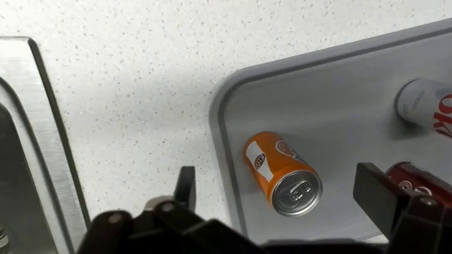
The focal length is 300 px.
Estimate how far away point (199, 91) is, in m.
0.34
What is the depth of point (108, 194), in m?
0.37
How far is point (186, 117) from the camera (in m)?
0.35
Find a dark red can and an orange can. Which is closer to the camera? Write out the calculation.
Dark red can: pixel (424, 183), depth ~ 38.7 cm
Orange can: pixel (277, 174), depth ~ 29.0 cm
Comparison: 29.0 < 38.7
Closer to the camera: orange can
